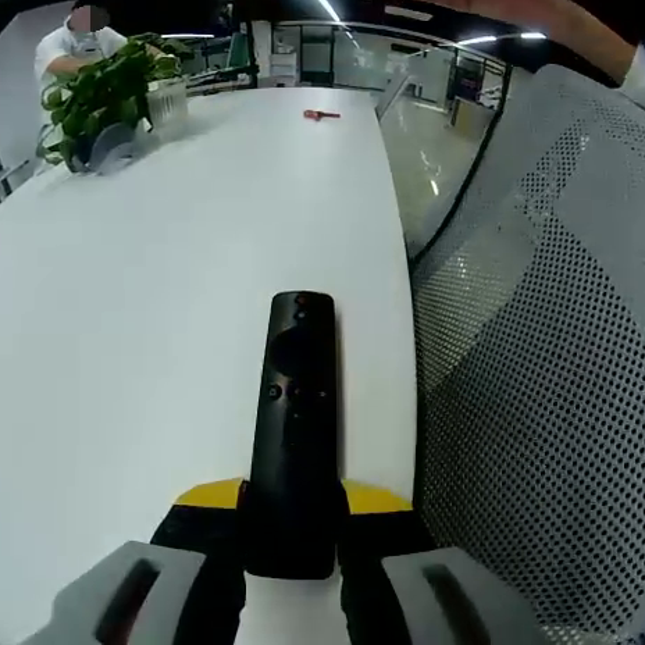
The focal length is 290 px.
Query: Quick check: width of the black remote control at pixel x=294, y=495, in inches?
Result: I'd say 1.4in.
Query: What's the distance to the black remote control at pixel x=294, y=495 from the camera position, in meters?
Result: Depth: 0.107m.
